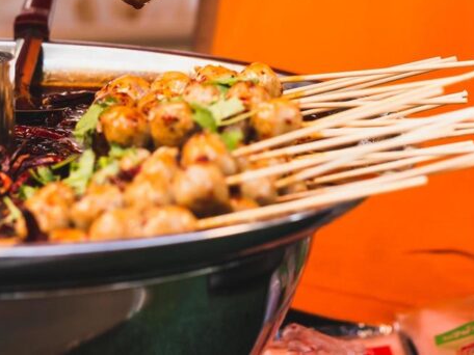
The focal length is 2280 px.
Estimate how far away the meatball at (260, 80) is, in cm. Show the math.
Edge pixels: (243, 68), (282, 90)
Physical span ≈ 2.8 cm
Span in pixels = √((282 - 243)² + (90 - 68)²) = 45 px
Depth = focal length · physical span / span in pixels = 2280 · 2.8 / 45 = 141.9 cm
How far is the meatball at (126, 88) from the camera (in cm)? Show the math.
Edge pixels: (97, 92), (149, 92)
Physical span ≈ 3.3 cm
Span in pixels = 149 - 97 = 52 px
Depth = focal length · physical span / span in pixels = 2280 · 3.3 / 52 = 144.7 cm
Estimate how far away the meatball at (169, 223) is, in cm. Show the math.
Edge pixels: (142, 227), (197, 221)
Physical span ≈ 3.0 cm
Span in pixels = √((197 - 142)² + (227 - 221)²) = 55 px
Depth = focal length · physical span / span in pixels = 2280 · 3.0 / 55 = 124.4 cm
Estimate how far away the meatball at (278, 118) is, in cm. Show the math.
Edge pixels: (249, 118), (302, 118)
Physical span ≈ 3.1 cm
Span in pixels = 302 - 249 = 53 px
Depth = focal length · physical span / span in pixels = 2280 · 3.1 / 53 = 133.4 cm
